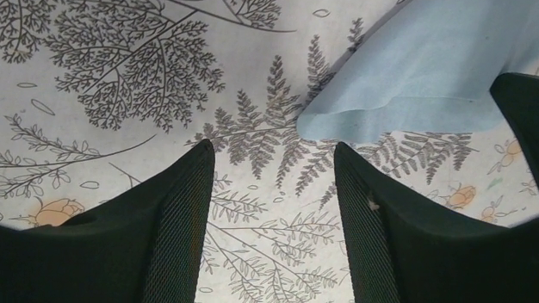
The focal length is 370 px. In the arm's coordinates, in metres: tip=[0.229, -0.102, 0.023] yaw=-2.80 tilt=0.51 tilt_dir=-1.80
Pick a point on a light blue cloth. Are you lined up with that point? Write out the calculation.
Light blue cloth: at (465, 36)
Going straight down, the gripper lands at: (263, 125)
Offset right in the picture: about 0.098 m
Offset up in the picture: about 0.034 m
Picture right, in the arm's axes = (cos(yaw), sin(yaw)) = (cos(-2.80), sin(-2.80)) = (-0.942, -0.335)
Picture up, in the arm's axes = (-sin(yaw), cos(yaw)) = (0.335, -0.942)
Move = offset right * picture right + offset up * picture up = 0.098 * (-0.942, -0.335) + 0.034 * (0.335, -0.942) = (-0.081, -0.065) m
Goal = tip + move = (0.229, -0.102) + (-0.081, -0.065) = (0.148, -0.167) m
Distance to move = sqrt((-0.081)^2 + (-0.065)^2) = 0.104 m
Lined up (within 0.02 m)? 0.104 >= 0.02, so no
